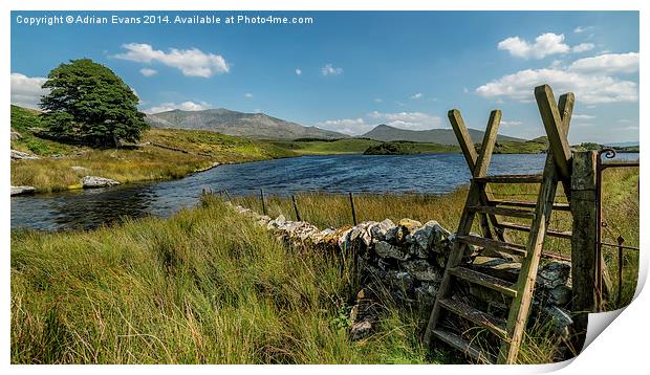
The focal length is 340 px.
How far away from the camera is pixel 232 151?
207 ft

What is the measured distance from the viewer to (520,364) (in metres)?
2.60

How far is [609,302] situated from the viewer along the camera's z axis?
2840mm

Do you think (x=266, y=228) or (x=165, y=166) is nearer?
(x=266, y=228)

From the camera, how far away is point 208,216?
27.2 feet

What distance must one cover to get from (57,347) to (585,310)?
442cm

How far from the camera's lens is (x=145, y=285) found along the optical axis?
12.4 feet

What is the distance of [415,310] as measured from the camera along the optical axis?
364 cm

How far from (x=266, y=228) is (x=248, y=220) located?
3.13 ft

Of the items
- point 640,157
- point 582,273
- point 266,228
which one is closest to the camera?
point 582,273

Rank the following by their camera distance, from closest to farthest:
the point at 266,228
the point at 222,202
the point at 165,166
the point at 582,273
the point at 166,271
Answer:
the point at 582,273 → the point at 166,271 → the point at 266,228 → the point at 222,202 → the point at 165,166

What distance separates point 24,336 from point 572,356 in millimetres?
4659

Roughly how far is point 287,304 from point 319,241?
124 centimetres

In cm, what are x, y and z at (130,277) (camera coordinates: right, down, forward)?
(-217, 100, 374)

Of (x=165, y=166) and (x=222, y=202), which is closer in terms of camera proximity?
(x=222, y=202)

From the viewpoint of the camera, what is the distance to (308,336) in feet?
9.52

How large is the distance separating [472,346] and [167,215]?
12204 mm

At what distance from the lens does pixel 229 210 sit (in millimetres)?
8938

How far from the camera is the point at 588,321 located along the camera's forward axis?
2680 millimetres

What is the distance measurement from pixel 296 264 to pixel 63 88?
3598cm

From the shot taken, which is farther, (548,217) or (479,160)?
(479,160)

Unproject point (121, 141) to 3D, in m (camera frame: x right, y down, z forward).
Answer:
(-21.91, -4.90, 36.03)

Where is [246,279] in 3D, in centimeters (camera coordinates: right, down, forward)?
(-98, 115, 420)
